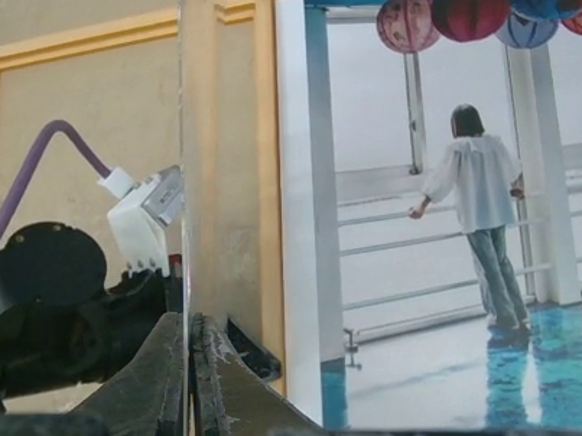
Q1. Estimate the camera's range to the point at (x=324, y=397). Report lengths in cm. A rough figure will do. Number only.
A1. 49

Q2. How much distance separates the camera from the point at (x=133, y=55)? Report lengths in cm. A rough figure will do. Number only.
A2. 62

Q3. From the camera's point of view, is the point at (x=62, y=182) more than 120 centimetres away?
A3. No

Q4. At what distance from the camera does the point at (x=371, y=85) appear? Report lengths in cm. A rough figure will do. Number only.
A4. 55

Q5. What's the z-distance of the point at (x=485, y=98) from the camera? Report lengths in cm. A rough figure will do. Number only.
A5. 53

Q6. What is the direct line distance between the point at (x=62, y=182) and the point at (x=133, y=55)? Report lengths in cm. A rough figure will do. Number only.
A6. 15

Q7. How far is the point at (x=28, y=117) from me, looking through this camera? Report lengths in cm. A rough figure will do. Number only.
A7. 63

